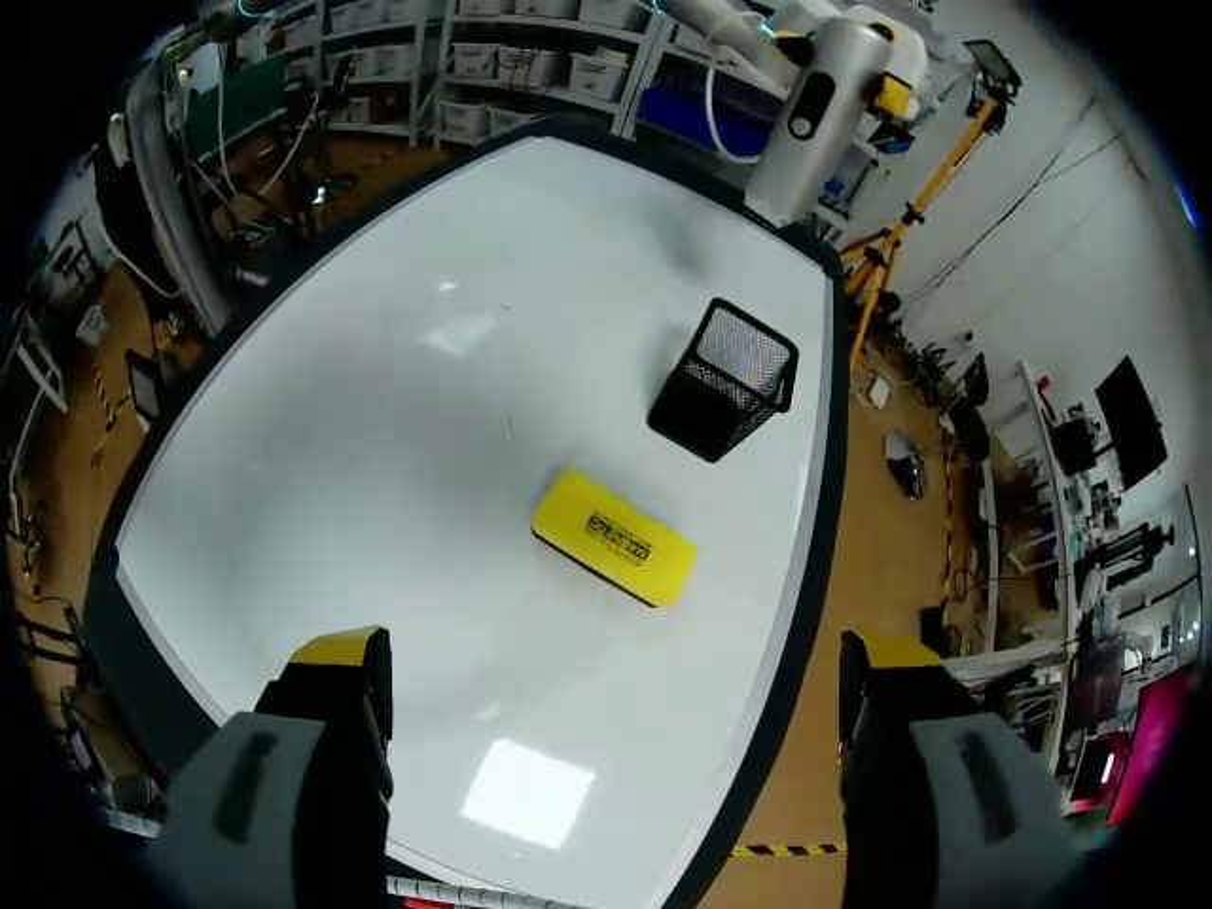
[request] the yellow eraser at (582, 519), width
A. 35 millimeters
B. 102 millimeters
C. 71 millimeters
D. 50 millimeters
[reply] D
